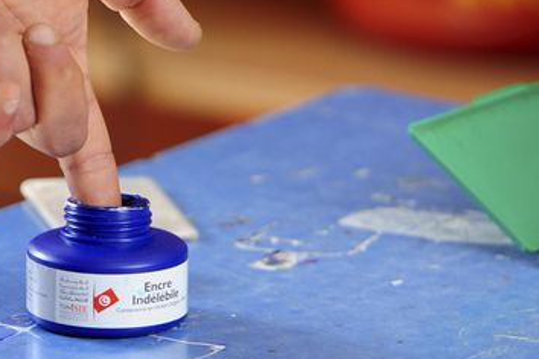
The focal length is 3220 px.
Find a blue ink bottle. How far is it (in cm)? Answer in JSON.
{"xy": [107, 273], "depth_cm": 102.9}
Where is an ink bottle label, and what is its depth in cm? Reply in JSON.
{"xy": [107, 297], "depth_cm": 102.5}
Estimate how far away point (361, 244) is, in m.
1.121
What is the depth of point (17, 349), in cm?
102.3
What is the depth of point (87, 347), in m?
1.024
